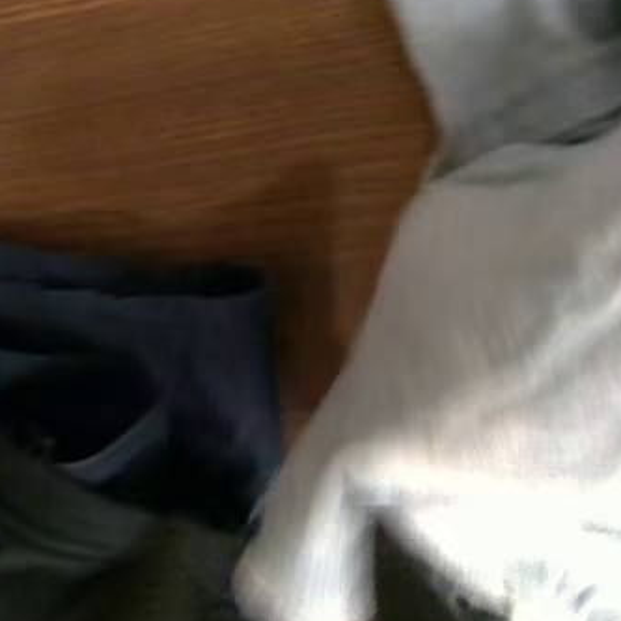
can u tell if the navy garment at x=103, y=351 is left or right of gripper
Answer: left
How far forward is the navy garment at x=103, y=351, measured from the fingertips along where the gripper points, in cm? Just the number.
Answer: 12.4
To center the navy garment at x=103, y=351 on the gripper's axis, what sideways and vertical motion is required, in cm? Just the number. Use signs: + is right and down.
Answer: (-6.5, 3.5)
